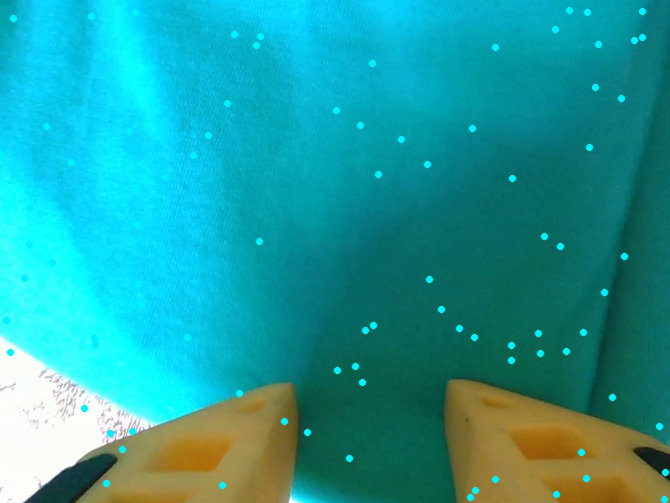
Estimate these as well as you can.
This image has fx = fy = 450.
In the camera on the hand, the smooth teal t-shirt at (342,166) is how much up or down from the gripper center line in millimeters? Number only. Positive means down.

-40

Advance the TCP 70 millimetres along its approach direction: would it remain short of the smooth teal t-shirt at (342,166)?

no

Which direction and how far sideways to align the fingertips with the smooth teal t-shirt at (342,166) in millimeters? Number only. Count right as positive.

-7

